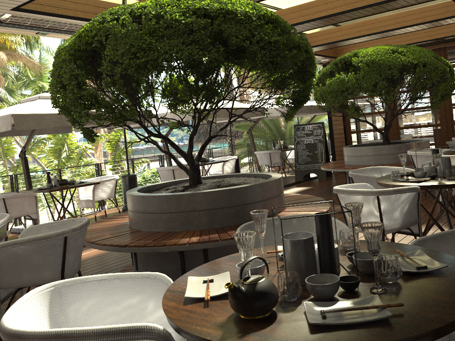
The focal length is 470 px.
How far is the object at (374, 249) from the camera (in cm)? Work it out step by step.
Edges: (371, 221), (374, 293)
Physical size ~ 24.7 cm
Size in the image = sqrt((374 - 371)**2 + (293 - 221)**2) = 72 px
Depth = focal length * physical size / size in the image = 470 * 24.7 / 72 = 161.2 cm
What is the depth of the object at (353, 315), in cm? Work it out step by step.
Edges: (305, 313), (402, 304)
Physical size ~ 29.6 cm
Size in the image = sqrt((402 - 305)**2 + (313 - 304)**2) = 97 px
Depth = focal length * physical size / size in the image = 470 * 29.6 / 97 = 143.4 cm
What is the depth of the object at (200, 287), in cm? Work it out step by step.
Edges: (186, 286), (230, 281)
Physical size ~ 16.7 cm
Size in the image = sqrt((230 - 186)**2 + (286 - 281)**2) = 44 px
Depth = focal length * physical size / size in the image = 470 * 16.7 / 44 = 178.4 cm
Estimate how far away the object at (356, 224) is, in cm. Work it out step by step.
Edges: (356, 201), (356, 251)
Physical size ~ 21.4 cm
Size in the image = 251 - 201 = 50 px
Depth = focal length * physical size / size in the image = 470 * 21.4 / 50 = 201.2 cm
